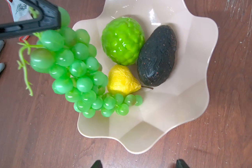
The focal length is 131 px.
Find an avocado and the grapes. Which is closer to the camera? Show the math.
Avocado: at (156, 56), depth ≈ 19.0 cm
Grapes: at (77, 73), depth ≈ 16.5 cm
Depths: 16.5 < 19.0
Closer to the camera: grapes
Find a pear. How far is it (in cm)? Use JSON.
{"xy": [121, 81], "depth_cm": 21.5}
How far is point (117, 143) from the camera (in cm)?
25.9
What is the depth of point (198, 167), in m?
0.208
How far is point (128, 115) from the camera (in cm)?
23.5
